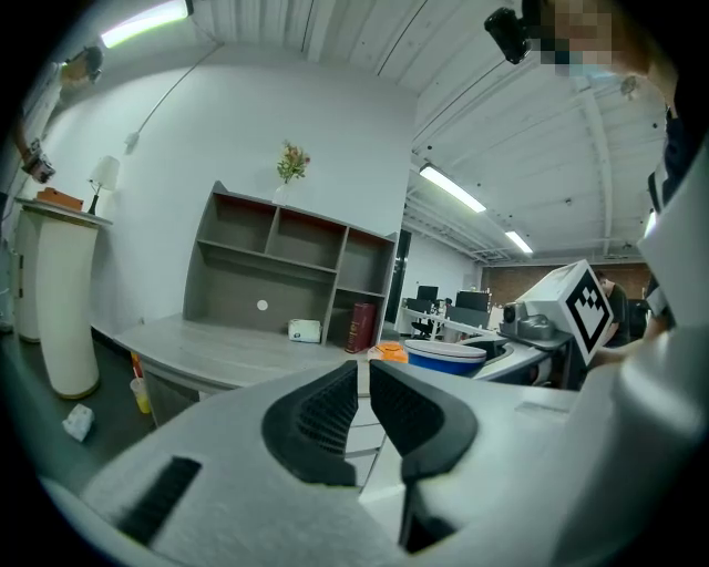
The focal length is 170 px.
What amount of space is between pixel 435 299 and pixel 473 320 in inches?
39.89

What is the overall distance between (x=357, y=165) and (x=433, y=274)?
3.788 metres

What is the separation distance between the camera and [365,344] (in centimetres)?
77.0

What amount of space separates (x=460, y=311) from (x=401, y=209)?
7.124ft

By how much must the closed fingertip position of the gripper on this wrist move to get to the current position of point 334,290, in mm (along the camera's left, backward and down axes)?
(108, -605, -18)

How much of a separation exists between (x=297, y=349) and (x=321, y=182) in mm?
826

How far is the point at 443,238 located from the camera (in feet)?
12.895

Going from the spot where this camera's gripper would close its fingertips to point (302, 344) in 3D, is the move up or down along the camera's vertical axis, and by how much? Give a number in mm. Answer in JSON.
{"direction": "down", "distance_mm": 216}

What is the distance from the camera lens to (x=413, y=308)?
136.73 inches

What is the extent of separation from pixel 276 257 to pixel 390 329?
3.346 m

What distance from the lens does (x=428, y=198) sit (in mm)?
2736

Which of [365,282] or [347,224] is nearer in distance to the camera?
[347,224]

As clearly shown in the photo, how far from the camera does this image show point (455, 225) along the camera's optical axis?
3251 millimetres

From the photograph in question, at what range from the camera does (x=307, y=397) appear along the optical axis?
63mm

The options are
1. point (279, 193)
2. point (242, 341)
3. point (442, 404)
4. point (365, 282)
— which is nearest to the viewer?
point (442, 404)

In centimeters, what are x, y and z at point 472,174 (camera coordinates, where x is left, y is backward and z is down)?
(-163.2, -184.8, -153.6)

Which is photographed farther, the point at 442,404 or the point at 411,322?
the point at 411,322

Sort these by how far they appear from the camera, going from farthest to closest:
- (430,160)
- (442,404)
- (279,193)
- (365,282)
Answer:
(430,160) > (365,282) > (279,193) > (442,404)

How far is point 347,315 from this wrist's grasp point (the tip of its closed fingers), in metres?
0.764

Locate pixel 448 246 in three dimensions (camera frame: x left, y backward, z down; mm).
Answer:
(-2505, -4232, -999)

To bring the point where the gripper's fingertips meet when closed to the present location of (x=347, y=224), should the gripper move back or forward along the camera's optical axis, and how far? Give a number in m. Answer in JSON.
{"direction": "forward", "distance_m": 0.611}

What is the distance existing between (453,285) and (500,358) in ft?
16.239

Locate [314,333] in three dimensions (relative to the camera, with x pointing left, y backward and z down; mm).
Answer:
(194, -720, 231)

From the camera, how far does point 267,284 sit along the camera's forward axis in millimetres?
733

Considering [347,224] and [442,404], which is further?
[347,224]

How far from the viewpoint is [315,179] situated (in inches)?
31.16

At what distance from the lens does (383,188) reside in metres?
0.929
